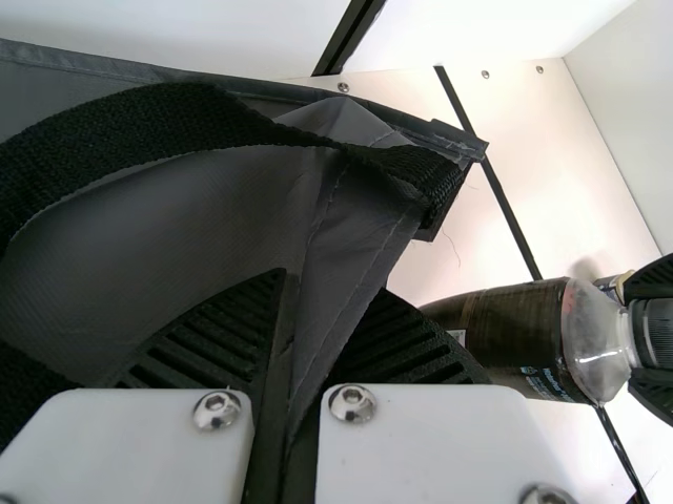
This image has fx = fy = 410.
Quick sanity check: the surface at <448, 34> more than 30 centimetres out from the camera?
yes
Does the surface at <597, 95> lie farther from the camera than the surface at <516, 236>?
yes
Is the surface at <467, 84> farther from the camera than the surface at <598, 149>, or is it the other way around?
the surface at <598, 149>
